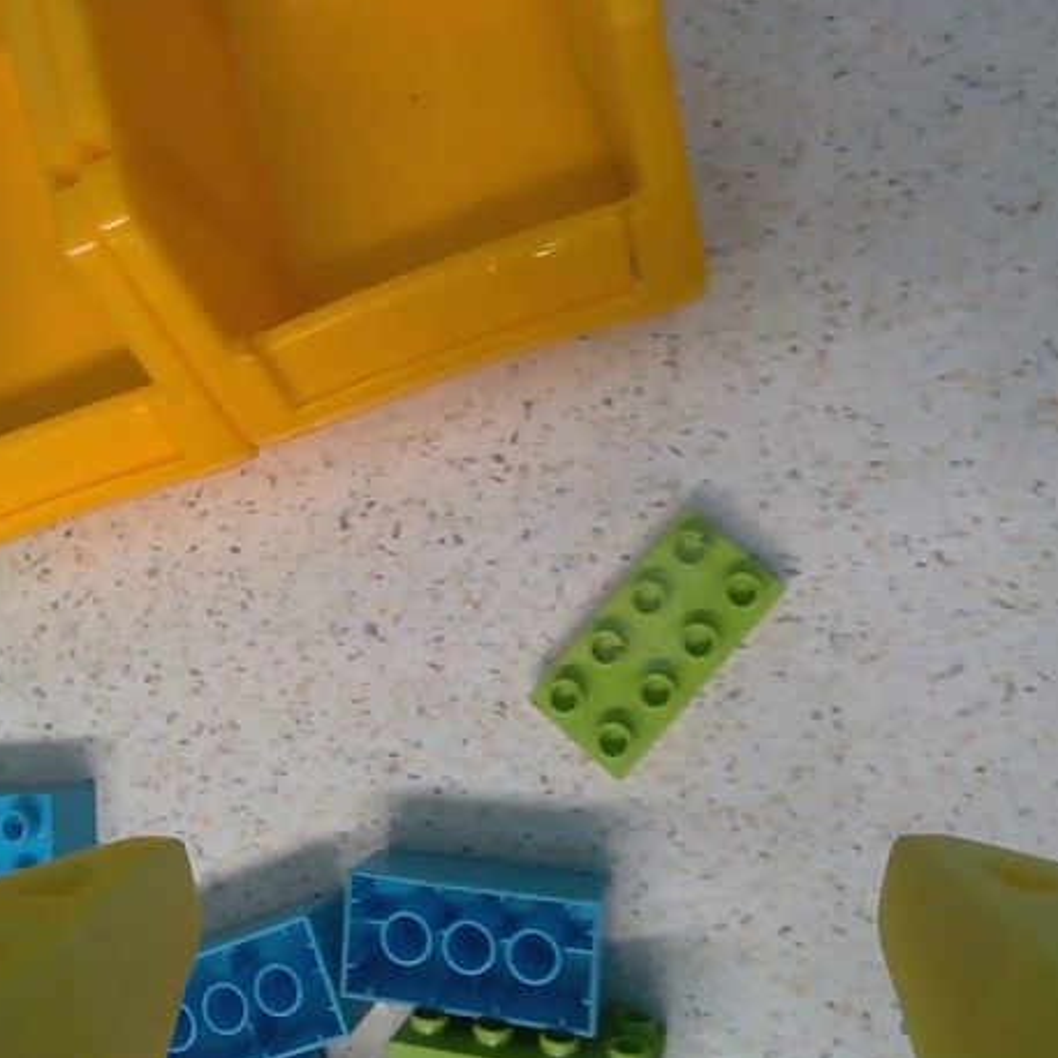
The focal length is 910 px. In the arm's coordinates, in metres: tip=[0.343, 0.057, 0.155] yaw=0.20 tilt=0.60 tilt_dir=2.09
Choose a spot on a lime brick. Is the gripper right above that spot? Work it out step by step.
Lime brick: at (658, 640)
Where the gripper would land: (650, 741)
Error right in the image ≈ 0.002 m
Error up in the image ≈ 0.024 m
Image right, in the arm's axes = (cos(yaw), sin(yaw)) = (cos(0.20), sin(0.20)) = (0.980, 0.199)
Image up, in the arm's axes = (-sin(yaw), cos(yaw)) = (-0.199, 0.980)
Move = error right × image right + error up × image up = 0.002 × (0.980, 0.199) + 0.024 × (-0.199, 0.980) = (-0.003, 0.024) m
Goal = tip + move = (0.343, 0.057) + (-0.003, 0.024) = (0.340, 0.081) m
Distance to move = √((-0.003)² + 0.024²) = 0.024 m
Lined up (within 0.02 m)? 0.024 ≥ 0.02, so no
